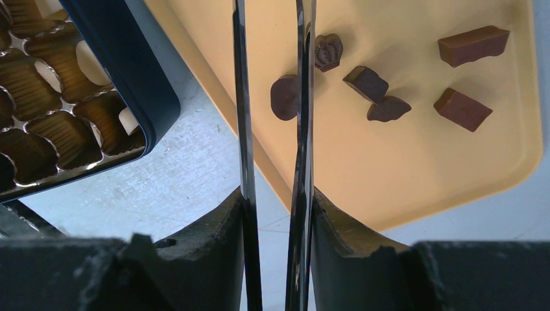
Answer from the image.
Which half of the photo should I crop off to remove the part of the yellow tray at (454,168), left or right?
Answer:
right
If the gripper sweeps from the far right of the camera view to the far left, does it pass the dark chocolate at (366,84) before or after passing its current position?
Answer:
before
